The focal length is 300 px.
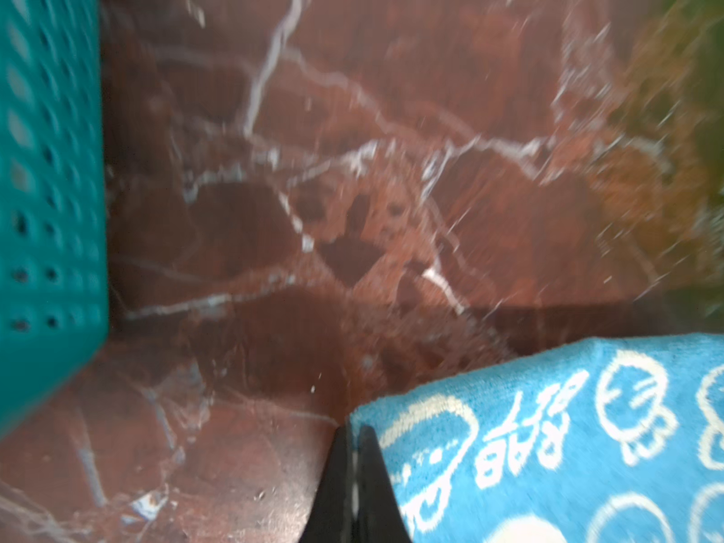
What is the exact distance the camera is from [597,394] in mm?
138

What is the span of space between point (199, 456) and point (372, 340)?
87mm

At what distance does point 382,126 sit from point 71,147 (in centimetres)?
12.2

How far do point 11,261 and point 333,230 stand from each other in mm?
102

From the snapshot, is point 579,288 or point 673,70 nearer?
point 579,288

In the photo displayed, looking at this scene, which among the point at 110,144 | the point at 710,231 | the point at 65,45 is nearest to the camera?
the point at 65,45

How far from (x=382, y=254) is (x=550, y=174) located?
0.337 feet

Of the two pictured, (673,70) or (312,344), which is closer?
(312,344)

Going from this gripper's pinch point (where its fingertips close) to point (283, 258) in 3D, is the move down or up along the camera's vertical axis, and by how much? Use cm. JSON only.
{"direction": "up", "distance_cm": 5.6}

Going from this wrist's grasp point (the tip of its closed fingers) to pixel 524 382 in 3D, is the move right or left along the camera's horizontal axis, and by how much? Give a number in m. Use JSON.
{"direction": "right", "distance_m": 0.066}

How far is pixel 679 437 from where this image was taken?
0.157 m

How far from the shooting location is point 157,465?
0.125 m

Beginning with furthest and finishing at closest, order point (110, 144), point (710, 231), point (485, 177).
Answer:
point (710, 231)
point (485, 177)
point (110, 144)

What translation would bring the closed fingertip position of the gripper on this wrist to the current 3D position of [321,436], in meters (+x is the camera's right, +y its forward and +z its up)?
(-0.016, 0.043, -0.019)

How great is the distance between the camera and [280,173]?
14.2 centimetres

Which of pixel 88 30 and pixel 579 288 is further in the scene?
pixel 579 288

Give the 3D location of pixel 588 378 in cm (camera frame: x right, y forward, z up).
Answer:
(9.7, 13.3, -4.3)

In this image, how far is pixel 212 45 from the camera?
5.52 inches

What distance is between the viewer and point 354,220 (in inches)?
5.77

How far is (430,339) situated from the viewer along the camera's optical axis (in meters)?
0.149

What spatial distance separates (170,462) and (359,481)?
0.328 ft

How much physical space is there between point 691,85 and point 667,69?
0.72 inches

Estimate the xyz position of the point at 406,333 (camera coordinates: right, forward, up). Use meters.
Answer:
(0.021, 0.147, -0.028)

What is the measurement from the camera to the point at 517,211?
0.532ft

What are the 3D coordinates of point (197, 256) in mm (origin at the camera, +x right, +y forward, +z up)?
(-73, 133, 6)

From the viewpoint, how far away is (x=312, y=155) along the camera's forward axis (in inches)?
5.71

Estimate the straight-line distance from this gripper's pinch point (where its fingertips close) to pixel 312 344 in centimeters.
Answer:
5.3
